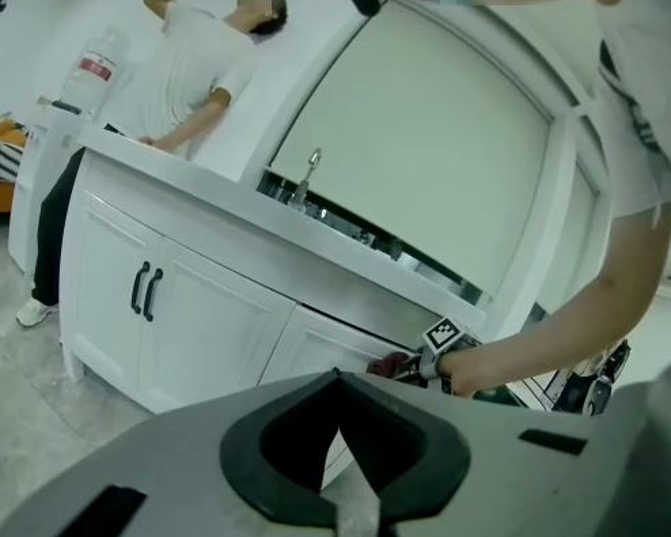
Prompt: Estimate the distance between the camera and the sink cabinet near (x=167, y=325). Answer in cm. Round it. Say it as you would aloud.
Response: Thirty-four centimetres.

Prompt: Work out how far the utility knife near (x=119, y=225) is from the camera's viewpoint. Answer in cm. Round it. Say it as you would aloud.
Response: No utility knife in this image.

